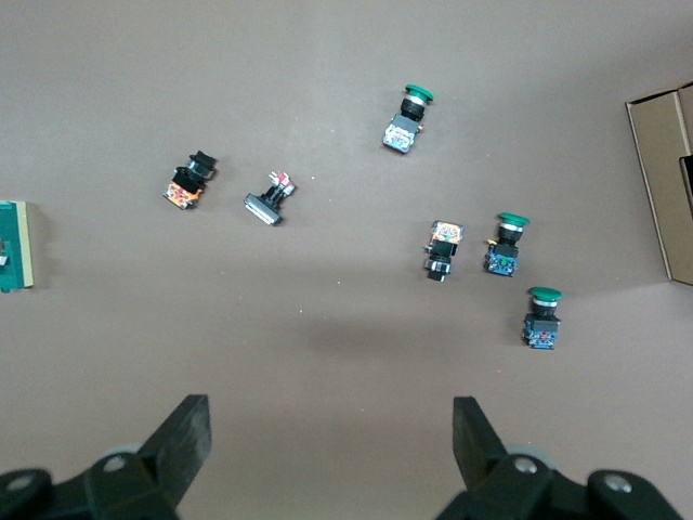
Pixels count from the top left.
is the surface at <484, 438> nearer to camera compared to the surface at <208, 388>
yes
What's the camera depth reading for the surface at <355, 337>? I need it in cm.
about 58.9 cm
Report the point-to-point distance between the surface at <208, 388> and the surface at <197, 467>. I need it in cm.
about 49.5 cm
Distance of the surface at <574, 484> from the lens? I need it in cm.
about 10.4 cm
Tell me which of the surface at <43, 69> and the surface at <197, 467> is more distant from the lens.
the surface at <43, 69>
Along the viewing direction, how far away is the surface at <223, 322>? I need it in cm.
about 59.5 cm
How much is the distance from the surface at <43, 69> to the surface at <223, 322>? I need it in cm.
about 40.9 cm
